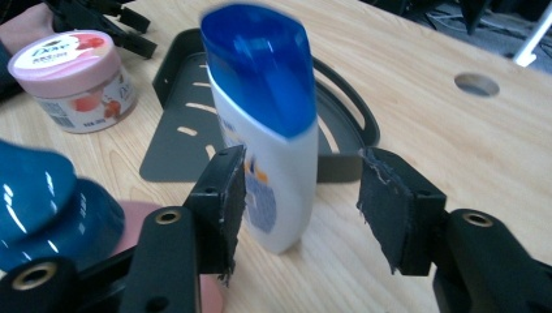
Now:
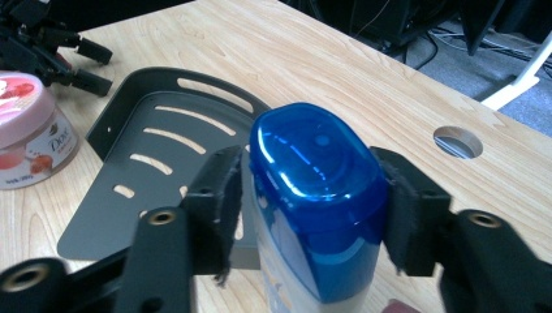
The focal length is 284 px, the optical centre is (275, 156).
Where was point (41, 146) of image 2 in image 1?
[113, 92]
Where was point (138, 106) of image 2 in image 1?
[184, 65]
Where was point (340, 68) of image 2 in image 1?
[363, 30]
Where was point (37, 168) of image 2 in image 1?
[109, 113]
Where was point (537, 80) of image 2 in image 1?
[534, 57]
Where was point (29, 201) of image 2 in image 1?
[104, 141]
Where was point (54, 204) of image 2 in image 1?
[127, 143]
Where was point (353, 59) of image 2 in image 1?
[373, 22]
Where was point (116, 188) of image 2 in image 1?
[179, 128]
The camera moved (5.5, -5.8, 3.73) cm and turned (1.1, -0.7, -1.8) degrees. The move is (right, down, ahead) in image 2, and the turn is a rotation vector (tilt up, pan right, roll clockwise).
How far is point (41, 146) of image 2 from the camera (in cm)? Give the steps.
Match in image 1: (113, 92)
Lens distortion: small
With the camera's turn undone = (113, 92) rotated by (-1.1, 0.7, 1.8) degrees = (120, 93)
Parallax in x = 120 - 41 = 79 px
Pixels from centre = 120 - 275 = -155 px
Depth = (focal length * move right - pixels from centre * move ahead) / parallax = (284 * 5.5 - (-155) * 3.73) / 79 = (1562 - (-578.15)) / 79 = 2140.15 / 79 = 27.1 cm
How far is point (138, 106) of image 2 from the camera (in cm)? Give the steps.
Match in image 1: (184, 65)
Lens distortion: small
With the camera's turn undone = (184, 65) rotated by (-1.1, 0.7, 1.8) degrees = (191, 69)
Parallax in x = 191 - 138 = 53 px
Pixels from centre = 191 - 275 = -84 px
Depth = (focal length * move right - pixels from centre * move ahead) / parallax = (284 * 5.5 - (-84) * 3.73) / 53 = (1562 - (-313.32)) / 53 = 1875.32 / 53 = 35.4 cm
